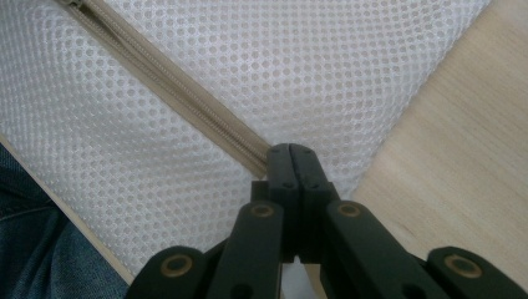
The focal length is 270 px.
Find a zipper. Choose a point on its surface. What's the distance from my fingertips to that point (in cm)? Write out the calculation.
Where the fingertips would meet: at (284, 165), depth ~ 11.2 cm
Zipper: at (181, 87), depth ~ 10.1 cm
Forward = object depth - fingertip depth = 10.1 - 11.2 = -1.1 cm
Right of the fingertips ~ -3.9 cm
Down from the fingertips ~ -2.9 cm
Straight-line distance = sqrt(forward**2 + right**2 + down**2) = sqrt((-1.1)**2 + (-3.9)**2 + (-2.9)**2) = 5.0 cm
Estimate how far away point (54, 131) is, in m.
0.118
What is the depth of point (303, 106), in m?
0.110
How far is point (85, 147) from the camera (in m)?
0.112
